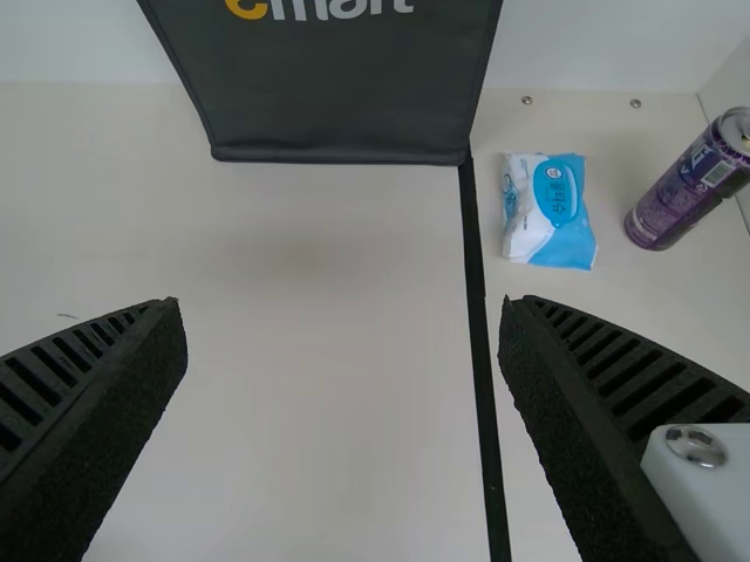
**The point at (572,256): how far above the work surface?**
It's 1.5 inches up.

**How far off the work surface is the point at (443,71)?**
It's 4.9 inches up.

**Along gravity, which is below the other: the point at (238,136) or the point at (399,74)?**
It's the point at (238,136).

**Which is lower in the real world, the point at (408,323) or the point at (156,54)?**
It's the point at (408,323).

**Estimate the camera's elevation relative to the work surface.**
It's 17.1 inches up.

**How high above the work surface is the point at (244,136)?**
It's 1.2 inches up.

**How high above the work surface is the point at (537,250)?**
It's 1.4 inches up.

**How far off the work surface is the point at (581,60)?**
It's 1.8 inches up.

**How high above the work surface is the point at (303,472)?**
Its height is 0.0 inches.

